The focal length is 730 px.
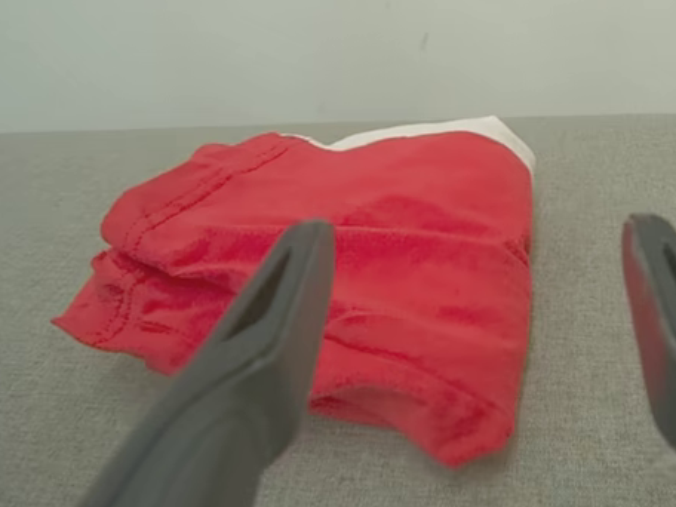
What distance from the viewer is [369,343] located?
23.2 cm

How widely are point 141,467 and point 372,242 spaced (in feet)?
0.646

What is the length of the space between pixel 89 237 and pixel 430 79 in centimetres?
39.4

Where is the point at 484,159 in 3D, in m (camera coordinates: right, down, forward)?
(0.062, -0.040, 0.311)

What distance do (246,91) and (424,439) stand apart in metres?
0.603

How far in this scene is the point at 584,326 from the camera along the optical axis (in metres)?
0.275

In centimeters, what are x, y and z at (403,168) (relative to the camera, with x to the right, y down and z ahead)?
(2.7, -3.6, 30.9)

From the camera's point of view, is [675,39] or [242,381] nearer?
[242,381]

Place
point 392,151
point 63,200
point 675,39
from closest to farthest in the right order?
1. point 392,151
2. point 63,200
3. point 675,39

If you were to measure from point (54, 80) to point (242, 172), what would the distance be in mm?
605

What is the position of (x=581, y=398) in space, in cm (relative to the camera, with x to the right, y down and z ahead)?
(8.4, 5.1, 24.9)

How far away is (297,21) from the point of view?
0.713 metres

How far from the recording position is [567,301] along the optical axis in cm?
28.8

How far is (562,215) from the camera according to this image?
342 mm

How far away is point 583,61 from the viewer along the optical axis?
0.636 metres

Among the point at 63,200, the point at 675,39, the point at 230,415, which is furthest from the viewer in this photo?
the point at 675,39

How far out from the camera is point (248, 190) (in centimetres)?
31.0

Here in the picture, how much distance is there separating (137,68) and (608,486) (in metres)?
0.703

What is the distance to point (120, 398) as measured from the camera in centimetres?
29.9

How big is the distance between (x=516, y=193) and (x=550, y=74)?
15.71 inches

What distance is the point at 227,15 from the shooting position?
0.735m

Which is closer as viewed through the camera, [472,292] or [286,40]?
[472,292]

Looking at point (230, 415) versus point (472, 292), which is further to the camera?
point (472, 292)
